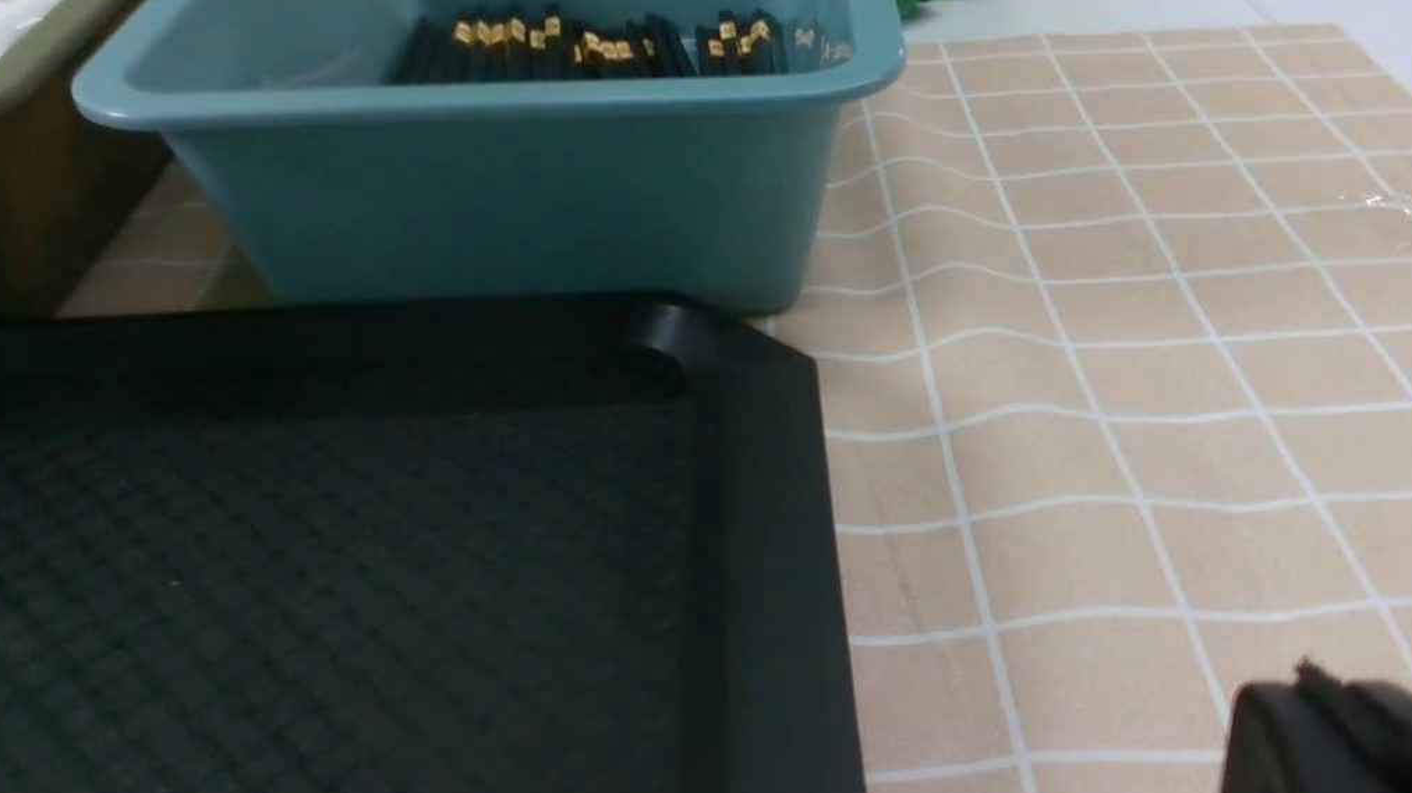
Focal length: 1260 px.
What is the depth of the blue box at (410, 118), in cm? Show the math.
Actual span ≈ 20.0 cm
Opposite edges: (87, 118), (838, 118)
Span in the image = 838 − 87 = 751 px
Distance from the camera = focal length × actual span / span in the image = 1260 × 20.0 / 751 = 33.6 cm
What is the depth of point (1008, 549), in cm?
33.0
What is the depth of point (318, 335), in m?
0.39
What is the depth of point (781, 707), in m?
0.25
